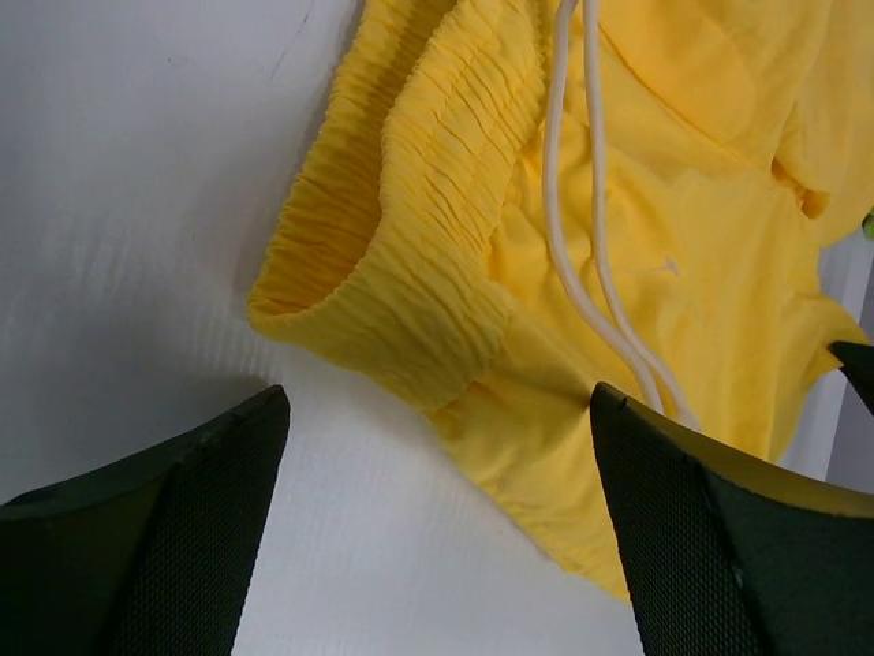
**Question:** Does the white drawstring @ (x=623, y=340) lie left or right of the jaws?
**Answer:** right

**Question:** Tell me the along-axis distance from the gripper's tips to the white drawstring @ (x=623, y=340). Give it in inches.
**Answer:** 1.3

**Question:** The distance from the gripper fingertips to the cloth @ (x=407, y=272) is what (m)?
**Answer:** 0.046

